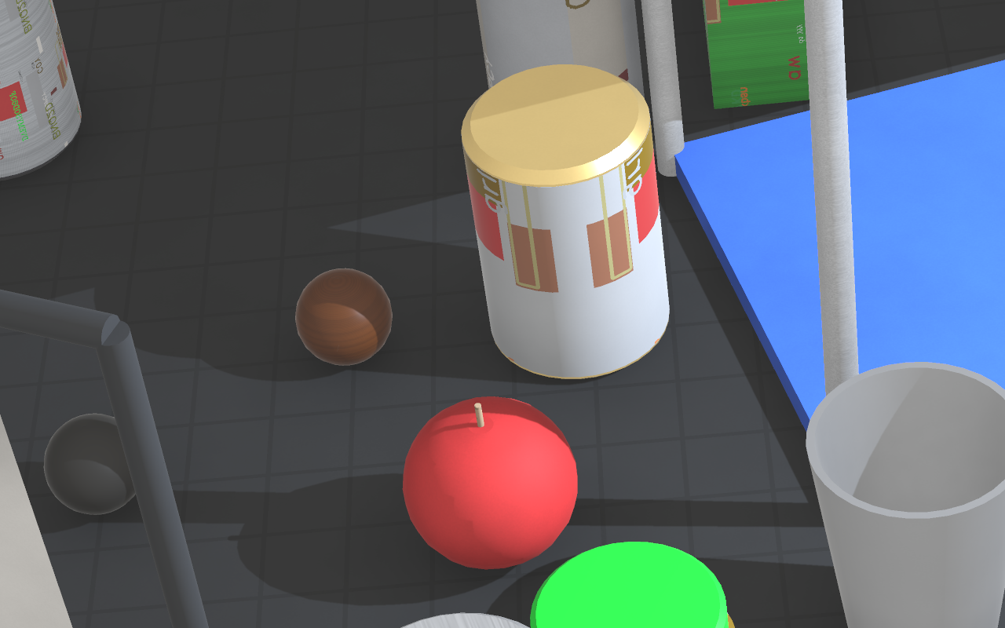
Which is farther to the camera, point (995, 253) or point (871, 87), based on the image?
point (871, 87)

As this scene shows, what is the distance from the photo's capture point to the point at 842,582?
105.7 cm

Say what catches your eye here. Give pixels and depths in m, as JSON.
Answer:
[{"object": "can", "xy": [568, 220], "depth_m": 1.148}]

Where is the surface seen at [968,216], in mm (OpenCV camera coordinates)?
(193, -41, 1239)

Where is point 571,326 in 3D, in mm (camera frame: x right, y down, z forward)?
(28, 5, 1185)

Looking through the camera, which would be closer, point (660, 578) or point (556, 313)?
point (660, 578)

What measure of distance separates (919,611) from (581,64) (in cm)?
31.1

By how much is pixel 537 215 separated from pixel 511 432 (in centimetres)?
9.3

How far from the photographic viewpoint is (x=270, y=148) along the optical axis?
1.345 meters

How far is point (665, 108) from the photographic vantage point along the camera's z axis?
1.274 meters

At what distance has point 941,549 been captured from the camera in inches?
39.87

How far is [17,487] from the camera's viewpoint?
0.996 meters

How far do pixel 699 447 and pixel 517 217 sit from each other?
11.7 cm

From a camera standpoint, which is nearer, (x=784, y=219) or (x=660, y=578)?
(x=660, y=578)

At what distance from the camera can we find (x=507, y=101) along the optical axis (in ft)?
3.843

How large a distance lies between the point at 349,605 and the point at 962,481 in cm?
23.6

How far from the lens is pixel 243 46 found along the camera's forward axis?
4.609 feet

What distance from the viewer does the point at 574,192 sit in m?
1.140
